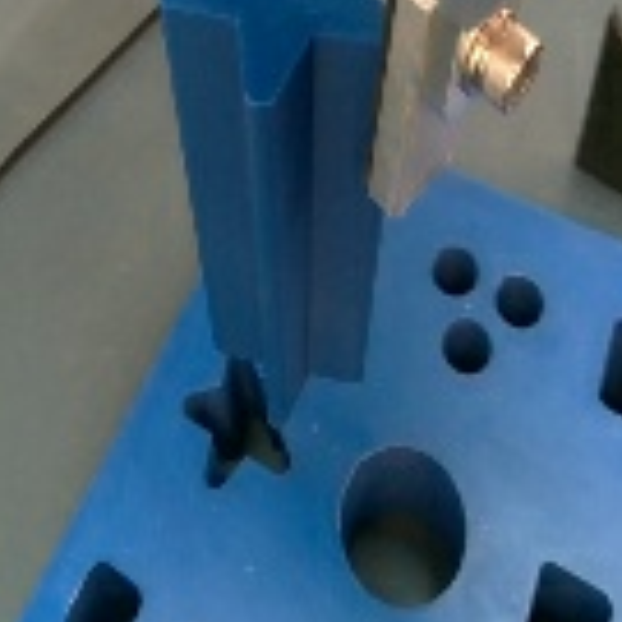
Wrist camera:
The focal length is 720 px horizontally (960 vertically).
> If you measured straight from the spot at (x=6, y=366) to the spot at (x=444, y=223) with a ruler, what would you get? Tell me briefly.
Roughly 217 millimeters in a straight line.
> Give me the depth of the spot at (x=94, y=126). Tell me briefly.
Close to 414 millimeters.
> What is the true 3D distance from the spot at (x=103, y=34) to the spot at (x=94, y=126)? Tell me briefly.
About 48 millimeters apart.
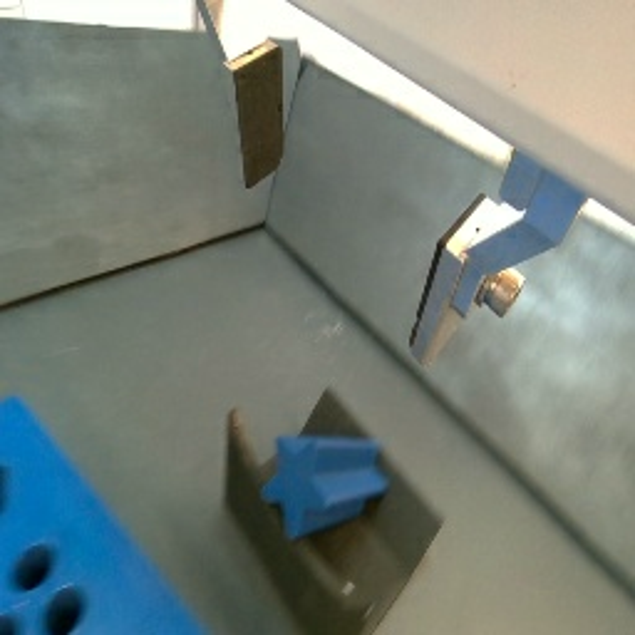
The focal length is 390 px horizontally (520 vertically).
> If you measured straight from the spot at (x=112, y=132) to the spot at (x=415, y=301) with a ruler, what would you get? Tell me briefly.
Roughly 368 millimeters in a straight line.
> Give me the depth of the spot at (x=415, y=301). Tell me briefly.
Close to 434 millimeters.
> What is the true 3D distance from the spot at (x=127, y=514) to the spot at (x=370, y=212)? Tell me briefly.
About 360 millimeters apart.
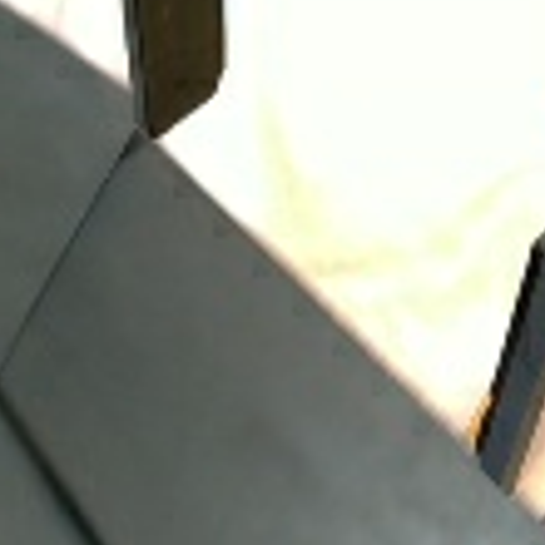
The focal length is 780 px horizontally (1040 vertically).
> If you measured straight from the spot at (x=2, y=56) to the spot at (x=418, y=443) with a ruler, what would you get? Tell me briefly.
Roughly 346 millimeters in a straight line.
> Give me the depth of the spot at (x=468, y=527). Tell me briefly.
Close to 444 millimeters.
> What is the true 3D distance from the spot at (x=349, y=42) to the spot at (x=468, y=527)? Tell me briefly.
About 354 millimeters apart.
